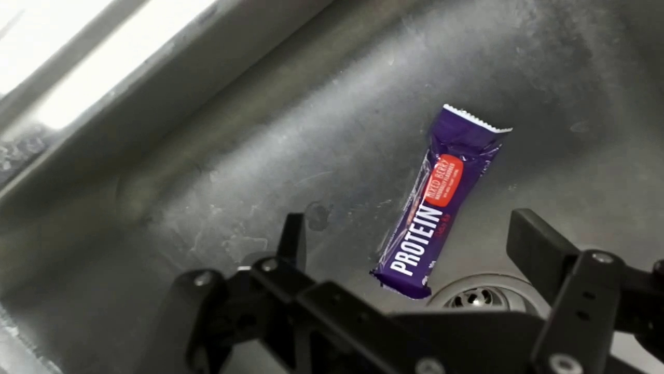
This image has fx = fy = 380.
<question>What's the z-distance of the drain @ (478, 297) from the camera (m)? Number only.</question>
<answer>0.307</answer>
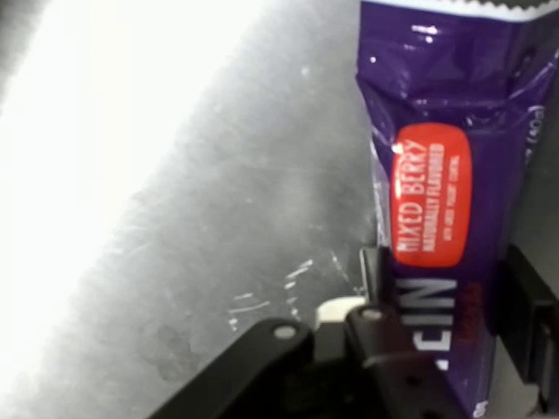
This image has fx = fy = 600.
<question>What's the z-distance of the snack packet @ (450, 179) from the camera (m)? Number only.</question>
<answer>0.134</answer>
